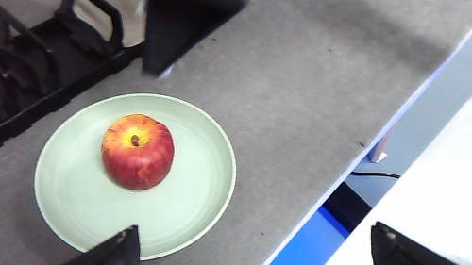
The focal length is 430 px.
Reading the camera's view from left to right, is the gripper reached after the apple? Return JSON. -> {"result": "yes"}
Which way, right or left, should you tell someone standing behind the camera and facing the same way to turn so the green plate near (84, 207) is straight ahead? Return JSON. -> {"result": "left"}
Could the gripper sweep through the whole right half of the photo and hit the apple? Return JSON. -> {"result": "no"}
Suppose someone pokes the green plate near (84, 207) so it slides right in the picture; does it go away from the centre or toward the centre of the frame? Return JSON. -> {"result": "toward the centre"}
